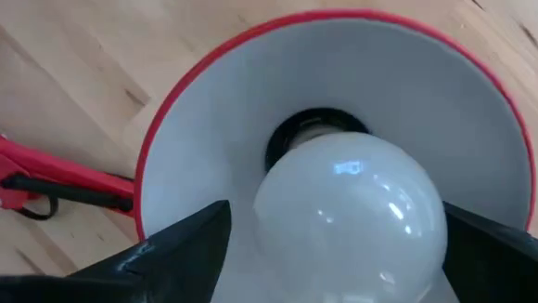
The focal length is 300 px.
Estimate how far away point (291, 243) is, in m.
0.088
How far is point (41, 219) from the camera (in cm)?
22.8
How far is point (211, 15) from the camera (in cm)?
22.0
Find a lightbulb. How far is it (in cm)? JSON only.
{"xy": [348, 229], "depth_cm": 8.5}
